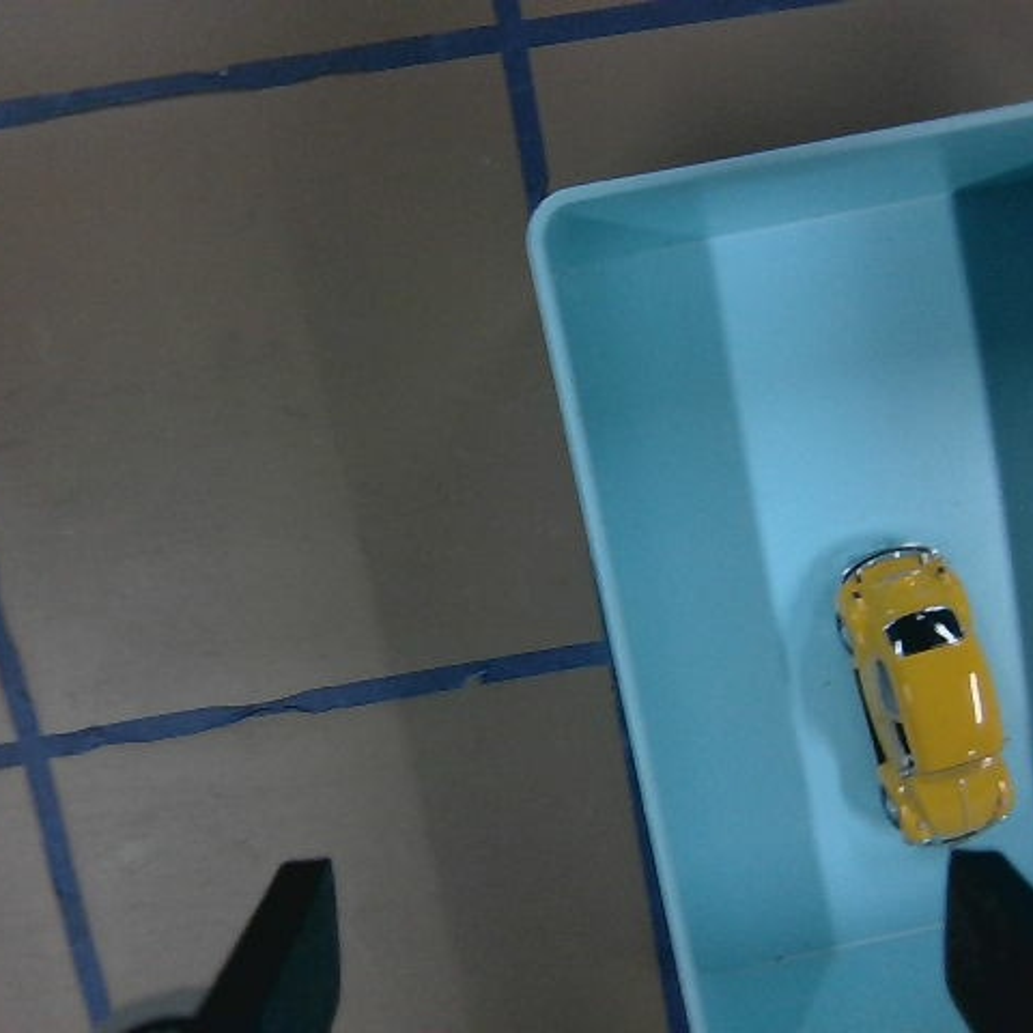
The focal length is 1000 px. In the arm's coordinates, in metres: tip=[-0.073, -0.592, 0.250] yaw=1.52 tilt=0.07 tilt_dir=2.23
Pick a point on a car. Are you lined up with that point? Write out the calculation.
Car: pixel (907, 625)
Where the gripper would land: (559, 622)
Gap right in the picture ≈ 0.125 m
Gap up in the picture ≈ 0.002 m
Picture right, in the arm's axes = (cos(yaw), sin(yaw)) = (cos(1.52), sin(1.52)) = (0.051, 0.999)
Picture up, in the arm's axes = (-sin(yaw), cos(yaw)) = (-0.999, 0.051)
Move = gap right × picture right + gap up × picture up = 0.125 × (0.051, 0.999) + 0.002 × (-0.999, 0.051) = (0.004, 0.125) m
Target = tip + move = (-0.073, -0.592) + (0.004, 0.125) = (-0.069, -0.467) m
Length of the move = √(0.004² + 0.125²) = 0.125 m
Lined up (within 0.02 m)? 0.125 ≥ 0.02, so no
